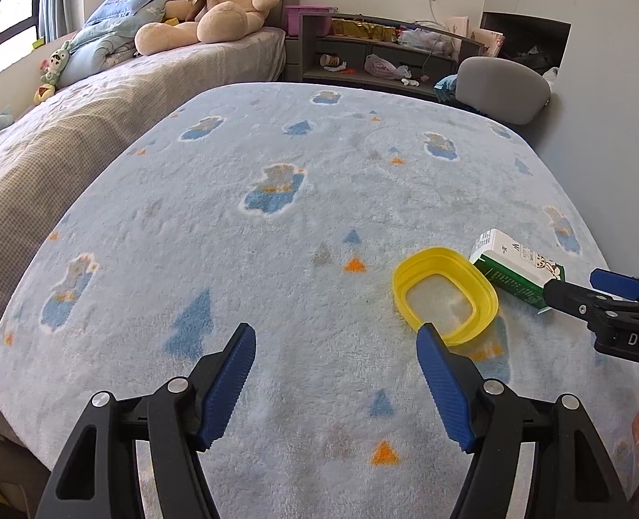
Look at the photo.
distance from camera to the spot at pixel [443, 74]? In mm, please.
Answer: 1189
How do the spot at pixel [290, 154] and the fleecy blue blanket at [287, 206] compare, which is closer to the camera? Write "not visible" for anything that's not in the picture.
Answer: fleecy blue blanket at [287, 206]
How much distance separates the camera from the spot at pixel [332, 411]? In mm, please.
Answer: 141
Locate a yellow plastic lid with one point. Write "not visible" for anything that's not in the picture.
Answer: [445, 300]
